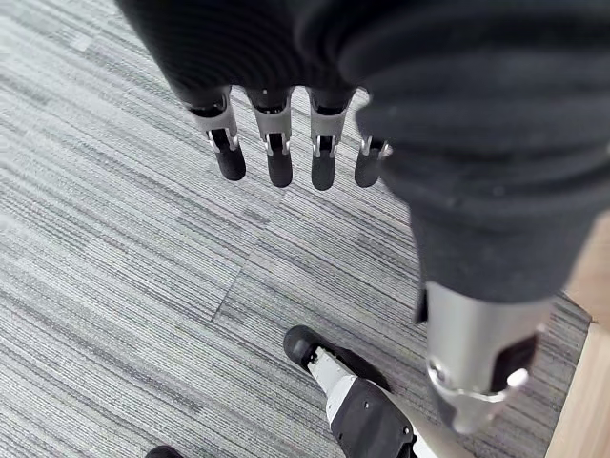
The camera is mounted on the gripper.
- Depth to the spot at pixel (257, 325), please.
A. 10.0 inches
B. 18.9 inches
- B
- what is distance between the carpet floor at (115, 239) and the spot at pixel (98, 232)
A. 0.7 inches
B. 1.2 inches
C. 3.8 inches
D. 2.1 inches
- B
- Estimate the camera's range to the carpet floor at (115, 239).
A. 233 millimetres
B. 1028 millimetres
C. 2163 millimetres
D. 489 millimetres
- D
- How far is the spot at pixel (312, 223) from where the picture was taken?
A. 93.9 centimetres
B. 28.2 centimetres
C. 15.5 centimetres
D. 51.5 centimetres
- D
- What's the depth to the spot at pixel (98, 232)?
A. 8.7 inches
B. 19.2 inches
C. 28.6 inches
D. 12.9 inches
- B
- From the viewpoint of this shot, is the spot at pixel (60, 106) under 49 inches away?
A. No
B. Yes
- B
